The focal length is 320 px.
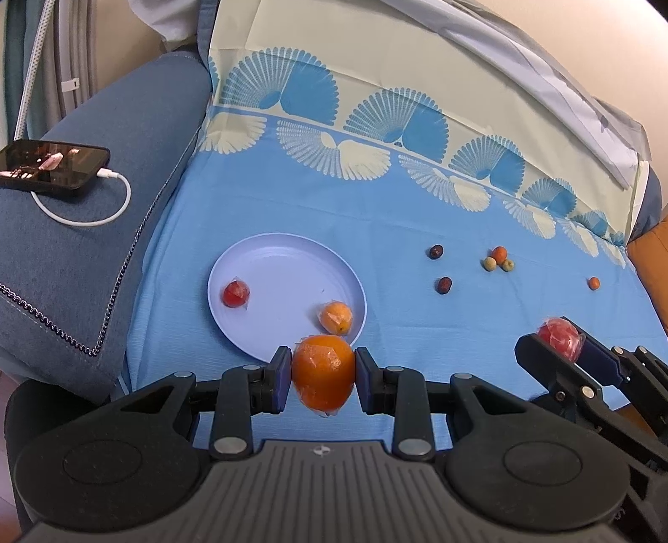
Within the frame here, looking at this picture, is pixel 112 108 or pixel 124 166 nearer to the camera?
pixel 124 166

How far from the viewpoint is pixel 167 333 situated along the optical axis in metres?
0.313

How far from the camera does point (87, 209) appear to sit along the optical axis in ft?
0.736

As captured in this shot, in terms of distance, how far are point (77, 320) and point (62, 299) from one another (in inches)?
1.01

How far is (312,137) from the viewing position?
665 millimetres

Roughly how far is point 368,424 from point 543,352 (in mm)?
249

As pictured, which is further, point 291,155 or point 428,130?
point 428,130

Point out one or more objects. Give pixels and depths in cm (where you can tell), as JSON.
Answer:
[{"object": "blue cloth", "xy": [418, 216], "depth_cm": 61.4}, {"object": "phone", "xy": [51, 165]}, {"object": "white cable", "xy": [87, 224]}, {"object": "small wrapped orange fruit", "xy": [336, 318], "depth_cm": 36.8}, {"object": "small wrapped red fruit", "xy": [235, 294], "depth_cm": 35.2}, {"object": "pale plate", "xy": [287, 266], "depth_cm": 42.7}]

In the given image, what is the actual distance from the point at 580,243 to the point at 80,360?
1.252 m

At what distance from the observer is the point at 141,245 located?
0.349 meters

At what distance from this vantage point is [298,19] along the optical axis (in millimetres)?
508

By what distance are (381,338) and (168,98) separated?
503 mm

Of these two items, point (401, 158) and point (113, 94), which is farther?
point (401, 158)

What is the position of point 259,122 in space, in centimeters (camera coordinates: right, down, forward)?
(-16.3, -33.4, 62.8)

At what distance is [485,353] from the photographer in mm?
439

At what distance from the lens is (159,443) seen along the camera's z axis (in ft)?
0.177

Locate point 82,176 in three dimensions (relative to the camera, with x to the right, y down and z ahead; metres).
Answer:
(-0.235, -0.091, 0.214)

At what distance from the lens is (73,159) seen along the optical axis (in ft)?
0.720
